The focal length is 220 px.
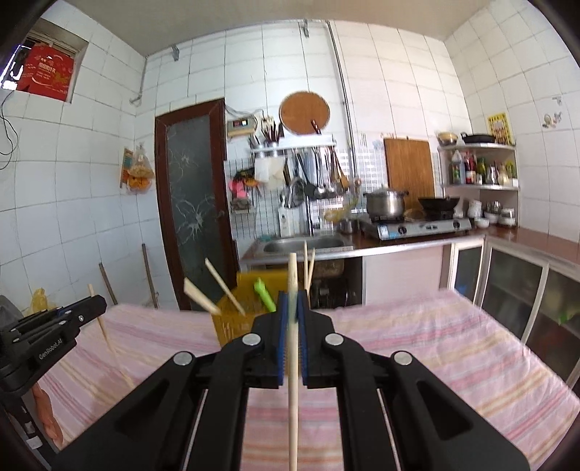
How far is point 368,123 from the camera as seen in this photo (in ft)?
4.838

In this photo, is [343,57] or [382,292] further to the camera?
[343,57]

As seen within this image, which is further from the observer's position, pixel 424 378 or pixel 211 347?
pixel 211 347

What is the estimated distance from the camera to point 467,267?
42.56 inches

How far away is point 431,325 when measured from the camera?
0.377 metres

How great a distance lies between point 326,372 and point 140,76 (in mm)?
2502

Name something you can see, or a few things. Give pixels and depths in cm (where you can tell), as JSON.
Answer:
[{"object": "pot", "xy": [386, 202], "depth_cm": 117.8}, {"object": "sink counter", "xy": [308, 246]}]

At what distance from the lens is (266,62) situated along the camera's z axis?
1.386 m

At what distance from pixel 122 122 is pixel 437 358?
7.503 feet

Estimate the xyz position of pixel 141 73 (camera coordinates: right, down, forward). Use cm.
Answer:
(-144.4, -159.5, 134.5)

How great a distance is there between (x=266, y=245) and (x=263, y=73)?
4.421 ft

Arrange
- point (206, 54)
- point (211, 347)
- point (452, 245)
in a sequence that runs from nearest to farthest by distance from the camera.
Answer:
1. point (211, 347)
2. point (452, 245)
3. point (206, 54)

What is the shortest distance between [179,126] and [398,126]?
176.7 centimetres

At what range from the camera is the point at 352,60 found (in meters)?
1.368

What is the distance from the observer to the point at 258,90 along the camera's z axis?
4.714 ft

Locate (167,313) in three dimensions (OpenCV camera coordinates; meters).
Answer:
(-0.351, 0.215, 0.539)

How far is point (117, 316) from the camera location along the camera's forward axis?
48.8cm

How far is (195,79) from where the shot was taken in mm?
1409
